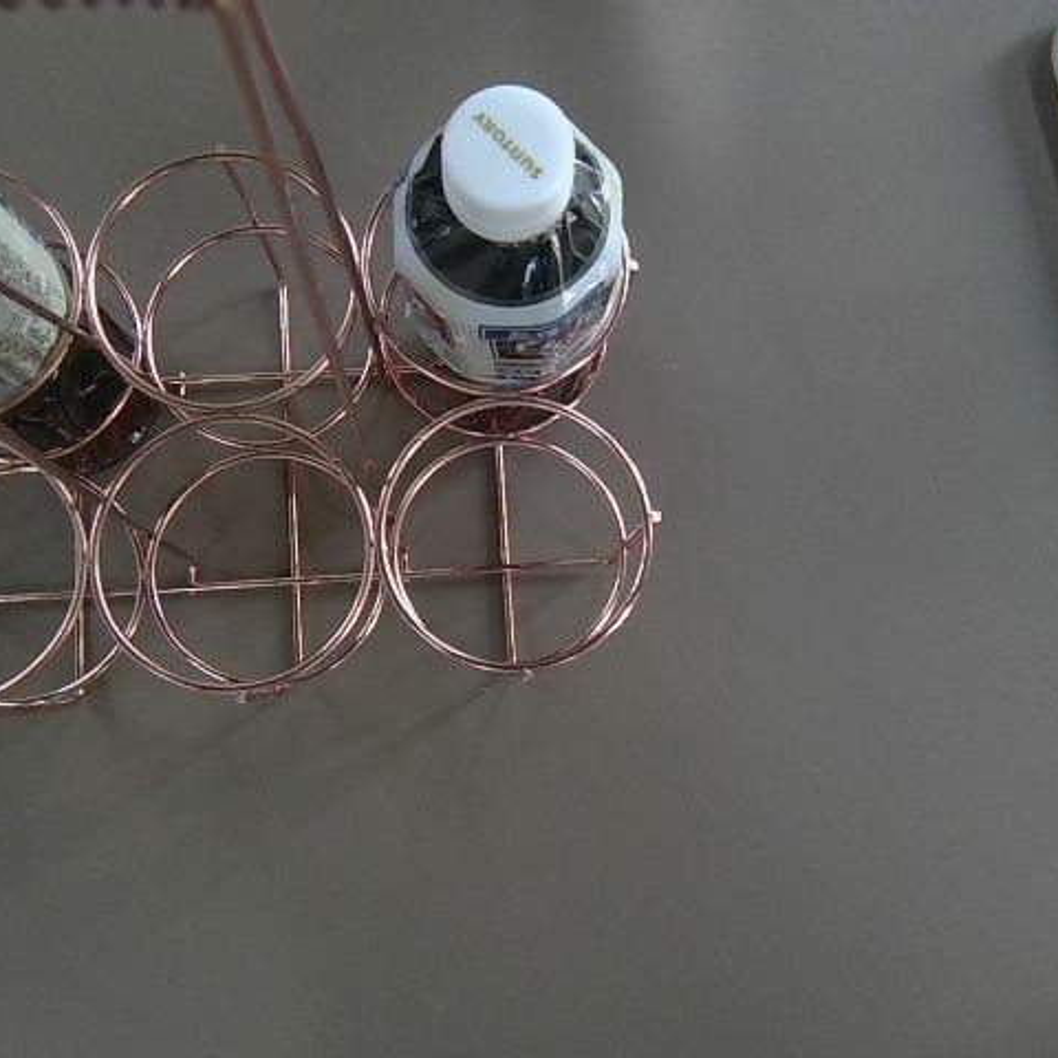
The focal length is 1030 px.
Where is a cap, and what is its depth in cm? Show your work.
Position in the image: (508, 142)
Endpoints: (441, 163), (574, 163)
Apparent span = 574 - 441 = 133 px
Physical span ≈ 3.0 cm
Depth = focal length * physical span / apparent span = 1030 * 3.0 / 133 = 23.2 cm
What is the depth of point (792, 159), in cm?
46.2
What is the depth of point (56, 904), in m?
0.403
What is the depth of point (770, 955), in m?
0.414
